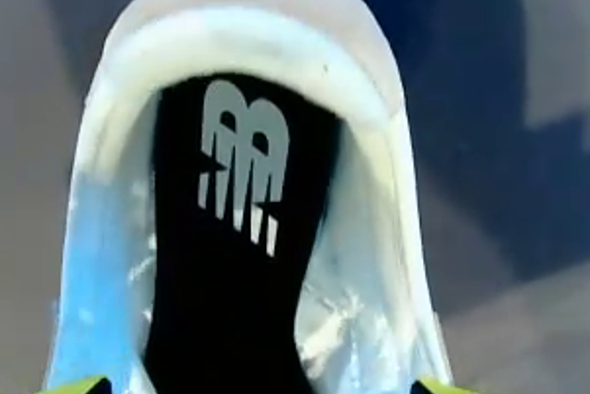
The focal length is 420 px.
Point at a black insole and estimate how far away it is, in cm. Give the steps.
Position in the image: (230, 279)
Edges: (154, 264), (305, 276)
Size in the image = sqrt((305 - 154)^2 + (276 - 264)^2) = 151 px
Physical size ≈ 5.4 cm
Depth = focal length * physical size / size in the image = 420 * 5.4 / 151 = 15.0 cm
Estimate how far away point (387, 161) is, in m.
0.090
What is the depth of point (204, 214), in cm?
14.2
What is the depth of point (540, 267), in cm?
19.9
